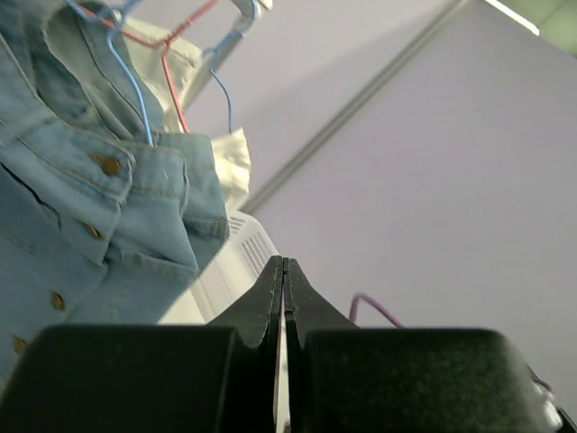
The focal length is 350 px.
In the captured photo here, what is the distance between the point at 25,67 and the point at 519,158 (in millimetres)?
912

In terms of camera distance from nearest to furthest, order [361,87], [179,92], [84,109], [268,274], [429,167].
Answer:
[268,274] → [84,109] → [179,92] → [429,167] → [361,87]

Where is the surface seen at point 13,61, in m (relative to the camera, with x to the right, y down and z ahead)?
(-0.232, -0.133, 0.292)

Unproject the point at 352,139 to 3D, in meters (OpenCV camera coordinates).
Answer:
(0.184, -0.238, 1.042)

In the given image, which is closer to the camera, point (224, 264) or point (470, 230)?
point (470, 230)

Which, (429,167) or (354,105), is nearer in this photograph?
(429,167)

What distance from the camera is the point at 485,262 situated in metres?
0.809

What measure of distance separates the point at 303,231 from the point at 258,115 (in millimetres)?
373

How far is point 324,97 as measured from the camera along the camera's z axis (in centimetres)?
98.5

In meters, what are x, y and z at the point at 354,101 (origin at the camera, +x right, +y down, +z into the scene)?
(0.192, -0.350, 1.037)

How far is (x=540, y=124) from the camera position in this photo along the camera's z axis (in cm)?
79.1

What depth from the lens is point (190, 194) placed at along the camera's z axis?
383mm

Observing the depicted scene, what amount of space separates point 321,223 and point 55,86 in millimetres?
789

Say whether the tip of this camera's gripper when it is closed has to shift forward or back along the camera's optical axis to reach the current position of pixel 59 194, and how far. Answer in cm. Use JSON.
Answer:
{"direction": "forward", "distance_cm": 12.8}

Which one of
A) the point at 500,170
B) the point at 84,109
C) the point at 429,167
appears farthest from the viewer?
the point at 429,167

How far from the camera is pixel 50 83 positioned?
0.353 m

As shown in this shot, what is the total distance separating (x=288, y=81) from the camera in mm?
877

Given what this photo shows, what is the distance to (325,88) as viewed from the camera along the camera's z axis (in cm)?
96.0

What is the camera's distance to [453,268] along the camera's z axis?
845 millimetres

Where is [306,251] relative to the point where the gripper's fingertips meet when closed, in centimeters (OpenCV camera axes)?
(5.1, 7.6, 91.9)

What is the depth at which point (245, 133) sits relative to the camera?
0.947 metres

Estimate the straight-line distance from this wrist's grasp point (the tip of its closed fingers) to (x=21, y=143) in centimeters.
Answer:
25.2

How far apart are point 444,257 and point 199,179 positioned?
2.248 ft

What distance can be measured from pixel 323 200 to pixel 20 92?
845mm

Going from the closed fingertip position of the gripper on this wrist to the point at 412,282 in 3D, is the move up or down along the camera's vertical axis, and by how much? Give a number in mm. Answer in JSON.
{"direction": "down", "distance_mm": 141}

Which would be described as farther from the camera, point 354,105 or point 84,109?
point 354,105

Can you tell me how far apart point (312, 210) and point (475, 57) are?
592 millimetres
